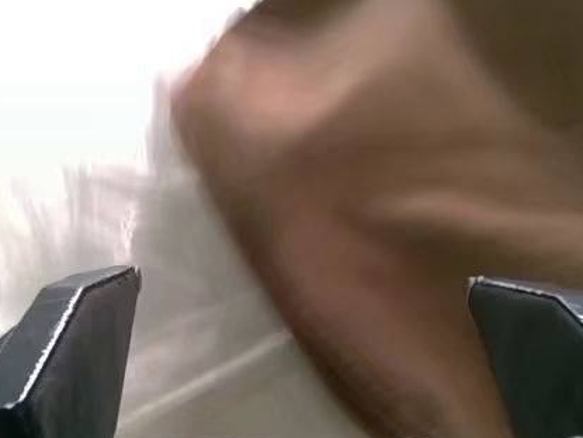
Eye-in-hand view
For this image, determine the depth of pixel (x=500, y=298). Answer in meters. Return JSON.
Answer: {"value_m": 0.093}
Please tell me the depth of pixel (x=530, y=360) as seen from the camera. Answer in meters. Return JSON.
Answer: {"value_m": 0.084}
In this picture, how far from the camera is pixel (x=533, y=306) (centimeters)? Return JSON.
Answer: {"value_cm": 8.3}
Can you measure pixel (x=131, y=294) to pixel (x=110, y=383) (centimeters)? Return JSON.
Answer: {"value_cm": 1.9}
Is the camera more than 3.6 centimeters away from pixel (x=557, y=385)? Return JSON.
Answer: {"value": true}
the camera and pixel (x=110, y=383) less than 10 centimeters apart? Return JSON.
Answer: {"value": true}
